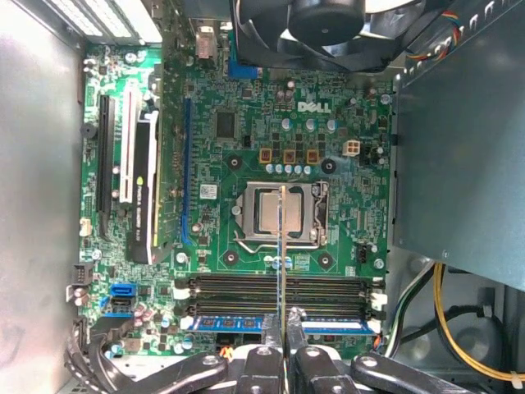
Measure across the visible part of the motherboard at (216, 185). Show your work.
True size ≈ 24.3 cm
Edges: (82, 178), (388, 194)
Apparent size = sqrt((388 - 82)^2 + (194 - 178)^2) = 306 px
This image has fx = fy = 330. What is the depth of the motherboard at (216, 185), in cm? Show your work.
Distance from the camera = focal length * true size / apparent size = 330 * 24.3 / 306 = 26.2 cm
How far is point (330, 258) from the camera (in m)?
0.259
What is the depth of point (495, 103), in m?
0.158
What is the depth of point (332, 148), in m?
0.258
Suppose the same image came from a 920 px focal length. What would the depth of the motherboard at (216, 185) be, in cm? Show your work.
Distance from the camera = focal length * true size / apparent size = 920 * 24.3 / 306 = 73.1 cm
